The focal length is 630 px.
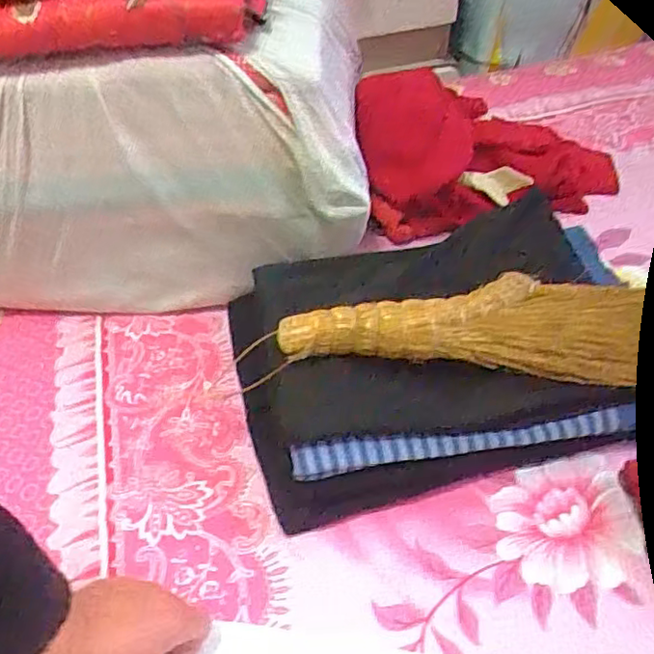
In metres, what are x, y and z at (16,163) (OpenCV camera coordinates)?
(-0.304, -0.160, 0.620)

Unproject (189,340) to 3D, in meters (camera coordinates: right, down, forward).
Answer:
(-0.148, 0.014, 0.683)

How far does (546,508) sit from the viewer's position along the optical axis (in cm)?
51.0

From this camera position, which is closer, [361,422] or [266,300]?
[361,422]

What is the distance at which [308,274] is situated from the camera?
630 mm

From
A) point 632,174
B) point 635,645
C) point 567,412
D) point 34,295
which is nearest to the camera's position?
point 635,645

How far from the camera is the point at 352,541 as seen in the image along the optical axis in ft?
1.648

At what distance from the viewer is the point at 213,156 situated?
1.965 feet

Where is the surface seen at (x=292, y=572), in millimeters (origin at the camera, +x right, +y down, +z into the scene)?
(-26, 189, 487)

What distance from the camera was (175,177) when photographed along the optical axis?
0.617m

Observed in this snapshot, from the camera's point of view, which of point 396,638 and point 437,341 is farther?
point 437,341

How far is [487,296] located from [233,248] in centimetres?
27.0

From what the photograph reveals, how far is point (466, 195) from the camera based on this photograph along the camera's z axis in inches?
28.75

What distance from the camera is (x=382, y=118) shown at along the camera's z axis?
0.760 meters

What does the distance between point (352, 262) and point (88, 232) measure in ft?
0.922

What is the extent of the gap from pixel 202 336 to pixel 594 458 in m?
0.403

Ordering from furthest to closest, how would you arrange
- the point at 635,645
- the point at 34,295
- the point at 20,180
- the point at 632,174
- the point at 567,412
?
the point at 632,174 > the point at 34,295 > the point at 20,180 > the point at 567,412 > the point at 635,645

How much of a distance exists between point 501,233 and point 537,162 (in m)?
0.191

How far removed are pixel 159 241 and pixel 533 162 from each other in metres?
0.448

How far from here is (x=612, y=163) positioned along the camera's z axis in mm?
821

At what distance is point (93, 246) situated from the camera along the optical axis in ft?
2.209

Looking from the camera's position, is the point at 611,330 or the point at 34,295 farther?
the point at 34,295

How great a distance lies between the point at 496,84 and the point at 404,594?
84.1cm
